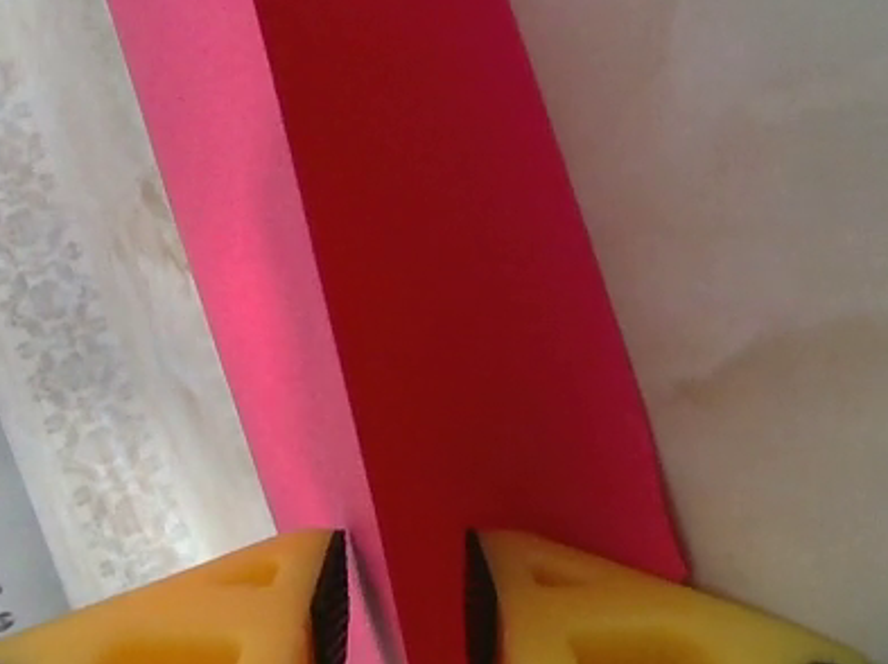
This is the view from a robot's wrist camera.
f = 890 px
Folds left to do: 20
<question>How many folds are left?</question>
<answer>There are 20 folds left to do.</answer>
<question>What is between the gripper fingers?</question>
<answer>Folded pink-red paper-like material</answer>
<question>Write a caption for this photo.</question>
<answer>Yellow gripper fingers reach around a folded pink and red sheet on a pale surface.</answer>
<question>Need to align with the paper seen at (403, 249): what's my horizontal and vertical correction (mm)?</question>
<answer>left 1, up 37</answer>
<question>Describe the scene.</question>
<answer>A folded piece of pink and red paper-like material stands out against a pale, marbled surface with a faint grey pattern on the left. Two yellow-orange gripper fingers with dark ridged tips reach in from the bottom edge.</answer>
